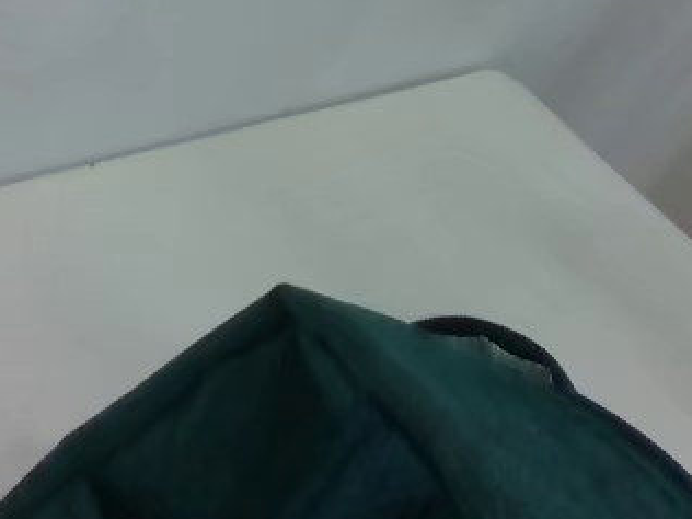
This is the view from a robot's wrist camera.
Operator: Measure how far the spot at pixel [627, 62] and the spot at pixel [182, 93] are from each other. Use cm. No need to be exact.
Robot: 59
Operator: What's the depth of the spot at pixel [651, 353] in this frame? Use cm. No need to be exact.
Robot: 69
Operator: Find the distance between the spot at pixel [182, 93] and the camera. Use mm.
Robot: 549
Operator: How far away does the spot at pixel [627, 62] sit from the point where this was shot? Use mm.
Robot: 1056
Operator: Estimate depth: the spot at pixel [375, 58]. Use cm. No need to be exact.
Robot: 67
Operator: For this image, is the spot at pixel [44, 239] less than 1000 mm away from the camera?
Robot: yes
